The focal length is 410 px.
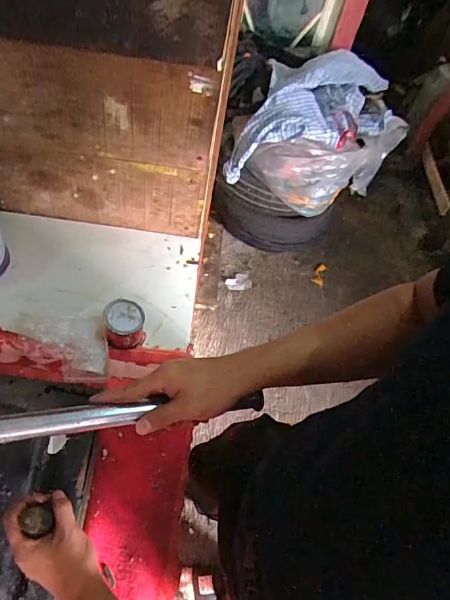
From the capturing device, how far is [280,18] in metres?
1.827

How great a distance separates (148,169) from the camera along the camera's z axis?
792mm

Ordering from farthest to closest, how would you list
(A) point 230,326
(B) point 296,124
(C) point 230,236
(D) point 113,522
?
(C) point 230,236
(A) point 230,326
(B) point 296,124
(D) point 113,522

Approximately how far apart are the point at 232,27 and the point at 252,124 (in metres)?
0.875

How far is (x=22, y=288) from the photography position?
0.795 meters

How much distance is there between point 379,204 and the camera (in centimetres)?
192.4

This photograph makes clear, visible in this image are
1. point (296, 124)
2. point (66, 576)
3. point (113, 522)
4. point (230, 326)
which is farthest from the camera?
point (230, 326)

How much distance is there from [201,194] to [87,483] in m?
0.572

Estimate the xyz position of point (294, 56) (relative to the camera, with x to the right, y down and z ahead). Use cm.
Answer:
(27.2, -102.6, 191.7)

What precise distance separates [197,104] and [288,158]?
0.833 metres

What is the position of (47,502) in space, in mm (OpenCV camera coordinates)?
(-193, 220, 398)

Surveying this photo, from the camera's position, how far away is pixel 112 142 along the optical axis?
0.749 metres

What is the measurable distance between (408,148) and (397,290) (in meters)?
1.678

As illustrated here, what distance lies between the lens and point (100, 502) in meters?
0.562

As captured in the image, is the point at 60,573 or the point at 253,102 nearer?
the point at 60,573

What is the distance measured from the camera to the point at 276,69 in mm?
1516

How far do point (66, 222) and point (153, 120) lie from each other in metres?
0.307

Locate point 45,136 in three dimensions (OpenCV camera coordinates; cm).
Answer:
(-33.7, -29.8, 74.0)

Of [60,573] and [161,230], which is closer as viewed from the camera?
[60,573]

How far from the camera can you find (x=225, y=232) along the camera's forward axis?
6.001 ft

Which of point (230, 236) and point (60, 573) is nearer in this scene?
point (60, 573)

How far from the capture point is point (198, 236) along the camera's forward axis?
3.013ft

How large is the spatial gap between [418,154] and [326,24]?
2.200ft
